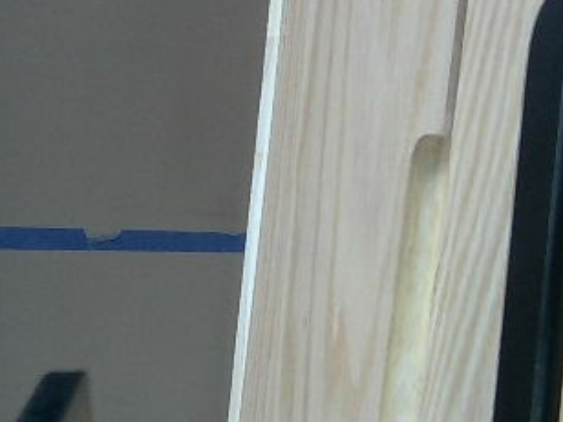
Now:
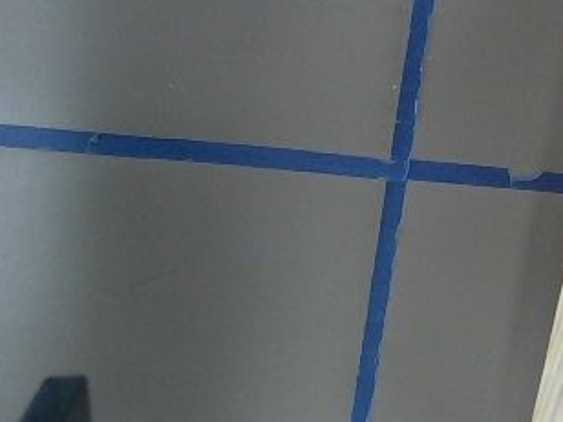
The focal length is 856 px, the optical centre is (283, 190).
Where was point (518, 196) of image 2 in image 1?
[98, 257]
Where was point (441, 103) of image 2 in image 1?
out of view
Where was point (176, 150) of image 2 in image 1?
out of view
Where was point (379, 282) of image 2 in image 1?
out of view
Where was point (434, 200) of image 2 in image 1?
[0, 268]
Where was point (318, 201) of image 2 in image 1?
out of view
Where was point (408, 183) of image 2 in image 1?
out of view
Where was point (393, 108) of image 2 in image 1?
out of view
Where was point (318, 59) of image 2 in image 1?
out of view
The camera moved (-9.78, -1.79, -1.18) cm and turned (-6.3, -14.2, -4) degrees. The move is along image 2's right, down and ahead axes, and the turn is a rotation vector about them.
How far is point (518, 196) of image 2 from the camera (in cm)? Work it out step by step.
Match in image 1: (98, 257)
Lens distortion: small
Corrected for the turn = (98, 257) rotated by (6.3, 14.2, 4) degrees = (312, 156)
Parallax in x = 312 − 518 = -206 px
Pixels from centre = 312 − 283 = 29 px
Depth = (focal length × move right − pixels from centre × move ahead) ÷ parallax = (856 × (-9.78) − 29 × (-1.18)) ÷ (-206) = (-8371.68 − (-34.22)) ÷ (-206) = -8337.46 ÷ (-206) = 40.5 cm
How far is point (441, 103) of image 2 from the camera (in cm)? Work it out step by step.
Match in image 1: out of view, so can't triangulate
Depth ≈ 38.7 cm
